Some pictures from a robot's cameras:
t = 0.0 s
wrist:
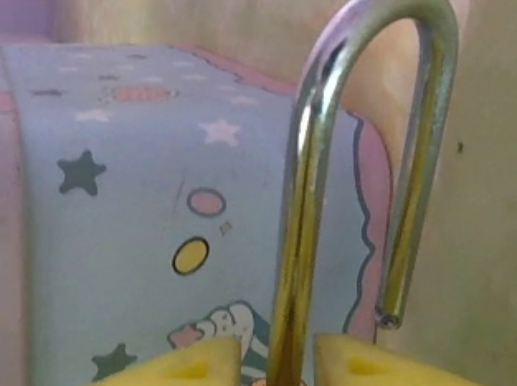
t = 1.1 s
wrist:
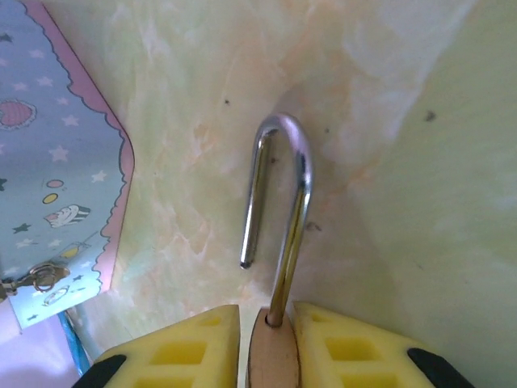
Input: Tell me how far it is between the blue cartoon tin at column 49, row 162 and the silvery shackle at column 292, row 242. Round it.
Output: About 10 centimetres.
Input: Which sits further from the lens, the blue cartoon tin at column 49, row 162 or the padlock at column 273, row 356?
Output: The blue cartoon tin, it's more distant.
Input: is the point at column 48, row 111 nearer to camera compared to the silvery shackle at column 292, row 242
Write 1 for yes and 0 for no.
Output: 0
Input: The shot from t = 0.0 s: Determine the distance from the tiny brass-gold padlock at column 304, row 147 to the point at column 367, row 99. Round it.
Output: They're about 5 centimetres apart.
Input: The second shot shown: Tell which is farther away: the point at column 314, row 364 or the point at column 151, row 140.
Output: The point at column 151, row 140 is more distant.
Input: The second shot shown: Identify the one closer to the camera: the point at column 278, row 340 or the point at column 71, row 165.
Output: I'd say the point at column 278, row 340.
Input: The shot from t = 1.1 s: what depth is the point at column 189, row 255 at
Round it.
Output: Somewhere near 13 centimetres.
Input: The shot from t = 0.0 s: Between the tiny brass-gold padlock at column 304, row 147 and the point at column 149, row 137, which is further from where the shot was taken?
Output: The point at column 149, row 137.
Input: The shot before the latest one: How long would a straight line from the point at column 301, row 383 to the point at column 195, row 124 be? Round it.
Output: That's roughly 4 centimetres.
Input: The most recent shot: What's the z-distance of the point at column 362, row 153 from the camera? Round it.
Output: The camera is 6 centimetres from the point at column 362, row 153.
